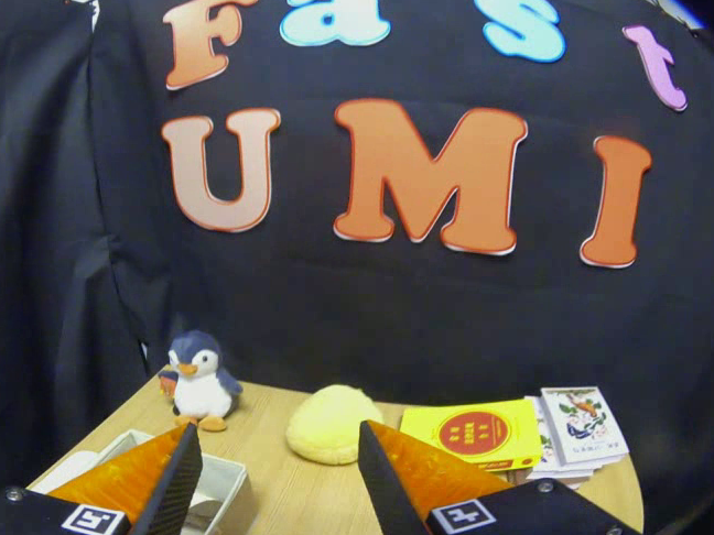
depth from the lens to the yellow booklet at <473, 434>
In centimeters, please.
56.5 cm
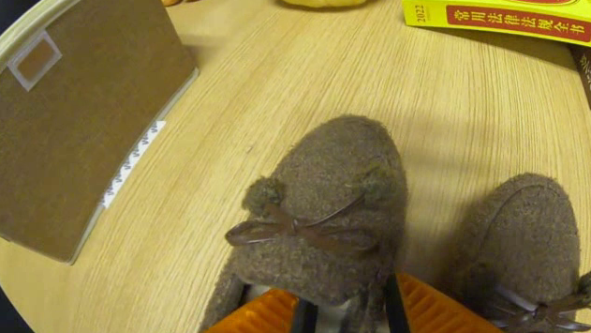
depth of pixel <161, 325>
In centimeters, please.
19.0 cm
